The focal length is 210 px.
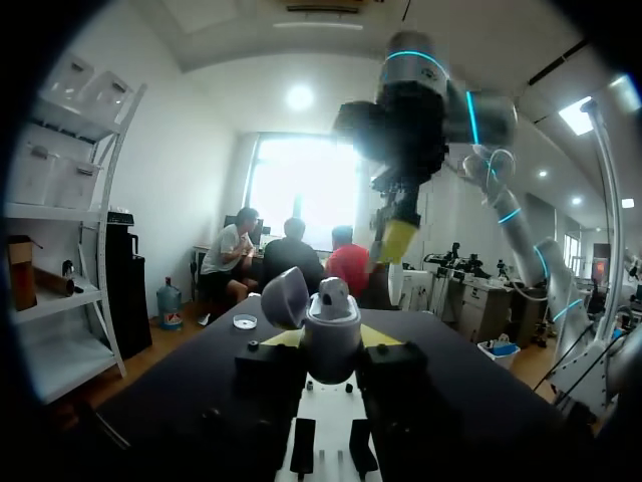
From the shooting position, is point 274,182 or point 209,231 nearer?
point 209,231

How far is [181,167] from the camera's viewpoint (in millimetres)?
1722

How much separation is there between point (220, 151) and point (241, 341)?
284.3 centimetres

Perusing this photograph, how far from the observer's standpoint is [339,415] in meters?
0.211

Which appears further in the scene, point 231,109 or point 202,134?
point 231,109

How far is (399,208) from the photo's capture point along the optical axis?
6.82 inches

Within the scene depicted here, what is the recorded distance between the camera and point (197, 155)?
1944mm

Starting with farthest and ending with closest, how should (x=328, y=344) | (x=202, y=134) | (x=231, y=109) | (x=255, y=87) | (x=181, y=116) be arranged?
(x=231, y=109)
(x=202, y=134)
(x=255, y=87)
(x=181, y=116)
(x=328, y=344)

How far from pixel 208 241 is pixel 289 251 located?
154.6cm

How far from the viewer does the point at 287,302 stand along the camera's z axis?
0.291 ft

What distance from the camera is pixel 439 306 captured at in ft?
6.874

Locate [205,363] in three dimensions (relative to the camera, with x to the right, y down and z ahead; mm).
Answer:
(-215, 201, 274)

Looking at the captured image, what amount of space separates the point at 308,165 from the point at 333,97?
110.0 cm

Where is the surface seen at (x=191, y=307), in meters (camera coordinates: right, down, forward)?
(-1.642, 0.730, 2.017)

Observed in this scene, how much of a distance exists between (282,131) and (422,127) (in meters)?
3.144

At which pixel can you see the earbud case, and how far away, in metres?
[331, 318], 0.088 metres

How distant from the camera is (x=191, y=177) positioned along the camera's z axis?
1929 millimetres

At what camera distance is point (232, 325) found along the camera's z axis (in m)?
0.449
